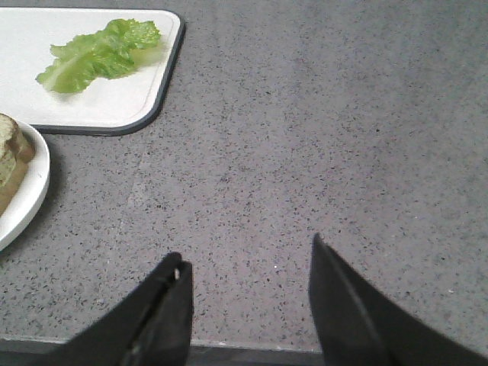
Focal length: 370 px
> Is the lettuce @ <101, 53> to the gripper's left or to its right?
Left.
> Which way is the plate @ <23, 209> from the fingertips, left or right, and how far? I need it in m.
0.192 meters left.
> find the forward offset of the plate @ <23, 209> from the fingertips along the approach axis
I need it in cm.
19.5 centimeters.
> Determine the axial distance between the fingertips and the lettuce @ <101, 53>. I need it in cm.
36.8 centimeters.
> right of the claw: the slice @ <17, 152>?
No.
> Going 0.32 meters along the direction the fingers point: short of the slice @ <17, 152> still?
No.
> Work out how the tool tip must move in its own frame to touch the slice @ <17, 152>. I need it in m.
0.207 meters left, 0.031 meters down, 0.228 meters forward.
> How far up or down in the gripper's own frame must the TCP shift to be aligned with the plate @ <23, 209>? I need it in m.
0.072 meters down.
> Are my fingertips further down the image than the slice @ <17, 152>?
Yes.
